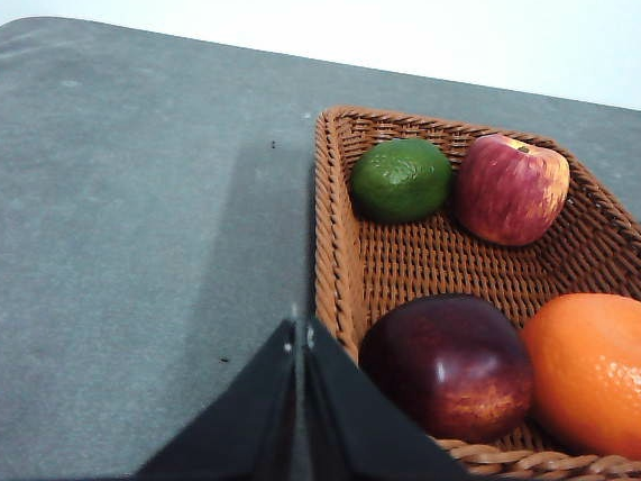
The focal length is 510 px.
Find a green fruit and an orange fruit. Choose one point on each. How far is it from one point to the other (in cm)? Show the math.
Green fruit: pixel (401, 180), depth ≈ 33.3 cm
Orange fruit: pixel (595, 374), depth ≈ 20.2 cm
Gap across the image ≈ 9.9 cm
Depth gap = 33.3 - 20.2 = 13.1 cm
Straight-line distance = sqrt(gap across the image^2 + depth gap^2) = sqrt(9.9^2 + 13.1^2) = 16.4 cm
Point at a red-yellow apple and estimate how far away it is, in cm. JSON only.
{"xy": [510, 188], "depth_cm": 32.7}
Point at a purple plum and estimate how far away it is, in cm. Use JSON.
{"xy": [448, 366], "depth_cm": 19.0}
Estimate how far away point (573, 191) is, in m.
0.361
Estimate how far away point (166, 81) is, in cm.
56.2
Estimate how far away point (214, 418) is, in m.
0.082
